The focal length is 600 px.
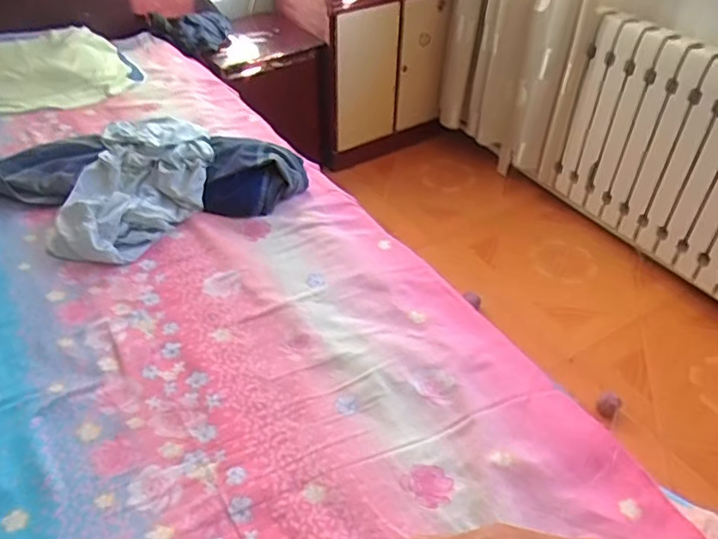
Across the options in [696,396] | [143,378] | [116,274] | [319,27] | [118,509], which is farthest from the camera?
[319,27]

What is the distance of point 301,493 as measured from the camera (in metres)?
0.793

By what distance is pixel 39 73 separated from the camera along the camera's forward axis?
1.779m

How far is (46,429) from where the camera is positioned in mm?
874

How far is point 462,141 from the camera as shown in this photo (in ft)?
8.046

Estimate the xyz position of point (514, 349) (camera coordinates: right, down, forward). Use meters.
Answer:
(0.260, 0.134, 1.009)

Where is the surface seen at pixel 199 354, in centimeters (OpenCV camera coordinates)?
(-26.0, 13.8, 98.3)

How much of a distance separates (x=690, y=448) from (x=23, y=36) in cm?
226.0

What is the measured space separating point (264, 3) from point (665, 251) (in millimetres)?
1811

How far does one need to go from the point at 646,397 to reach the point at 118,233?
1312 mm

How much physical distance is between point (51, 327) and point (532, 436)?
80.3 centimetres

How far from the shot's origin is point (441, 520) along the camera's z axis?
779 millimetres

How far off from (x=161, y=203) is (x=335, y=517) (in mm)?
763

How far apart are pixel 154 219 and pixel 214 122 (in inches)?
19.70

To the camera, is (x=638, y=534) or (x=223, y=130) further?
(x=223, y=130)

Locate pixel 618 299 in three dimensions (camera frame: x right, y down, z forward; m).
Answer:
(0.763, 0.090, 1.771)

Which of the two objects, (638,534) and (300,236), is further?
(300,236)

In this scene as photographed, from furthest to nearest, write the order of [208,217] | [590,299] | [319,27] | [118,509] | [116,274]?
[319,27], [590,299], [208,217], [116,274], [118,509]

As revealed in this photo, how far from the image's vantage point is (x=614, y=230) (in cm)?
191.8

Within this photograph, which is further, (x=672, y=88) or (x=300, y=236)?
(x=672, y=88)

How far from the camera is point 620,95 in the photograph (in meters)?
1.719

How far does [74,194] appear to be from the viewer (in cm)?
126.4

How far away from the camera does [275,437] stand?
860 millimetres
